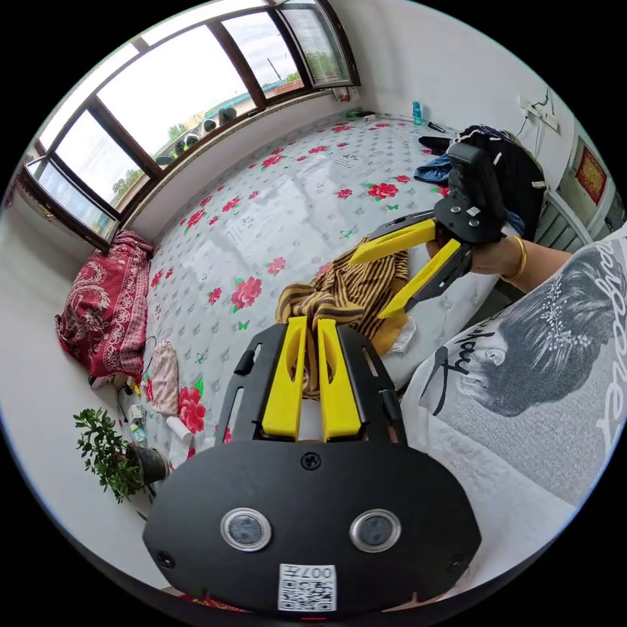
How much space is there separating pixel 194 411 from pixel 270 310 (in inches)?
18.18

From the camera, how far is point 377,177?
2.139ft

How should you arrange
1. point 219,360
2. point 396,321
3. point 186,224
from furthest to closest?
1. point 186,224
2. point 219,360
3. point 396,321

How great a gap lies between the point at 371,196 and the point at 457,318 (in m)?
0.547

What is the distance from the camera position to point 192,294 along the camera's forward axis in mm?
718

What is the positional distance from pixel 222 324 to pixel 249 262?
0.257 meters

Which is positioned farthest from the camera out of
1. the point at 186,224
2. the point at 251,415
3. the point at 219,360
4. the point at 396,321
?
the point at 186,224

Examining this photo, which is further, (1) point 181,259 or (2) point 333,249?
(1) point 181,259

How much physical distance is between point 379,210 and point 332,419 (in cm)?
70.4

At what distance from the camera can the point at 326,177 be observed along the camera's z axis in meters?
0.736

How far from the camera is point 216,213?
92.3cm

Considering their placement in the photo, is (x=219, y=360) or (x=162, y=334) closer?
(x=219, y=360)

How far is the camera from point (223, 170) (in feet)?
3.664

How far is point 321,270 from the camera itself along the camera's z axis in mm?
551

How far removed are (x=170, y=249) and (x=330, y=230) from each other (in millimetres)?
1140

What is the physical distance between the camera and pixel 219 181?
1.127 metres

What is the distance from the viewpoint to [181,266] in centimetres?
84.1

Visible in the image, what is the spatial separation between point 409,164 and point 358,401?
107.8 cm

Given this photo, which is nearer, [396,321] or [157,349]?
[396,321]

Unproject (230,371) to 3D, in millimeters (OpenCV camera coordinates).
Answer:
(-274, 166, 531)

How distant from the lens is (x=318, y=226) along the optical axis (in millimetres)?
625

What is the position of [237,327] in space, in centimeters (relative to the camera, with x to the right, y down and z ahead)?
(-26.5, 2.9, 57.9)

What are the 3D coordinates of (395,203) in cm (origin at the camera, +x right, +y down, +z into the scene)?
(29.4, -43.1, 57.1)
